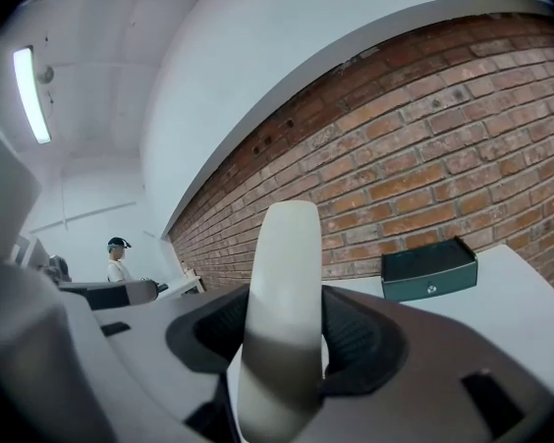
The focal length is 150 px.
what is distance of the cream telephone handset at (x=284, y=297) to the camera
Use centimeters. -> 8.4
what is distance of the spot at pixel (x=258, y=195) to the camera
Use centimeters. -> 68.9
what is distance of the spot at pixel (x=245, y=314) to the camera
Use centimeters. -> 8.9
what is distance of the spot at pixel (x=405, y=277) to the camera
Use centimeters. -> 28.1
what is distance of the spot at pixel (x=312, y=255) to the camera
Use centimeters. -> 9.7
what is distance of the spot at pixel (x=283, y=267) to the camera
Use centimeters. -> 9.5
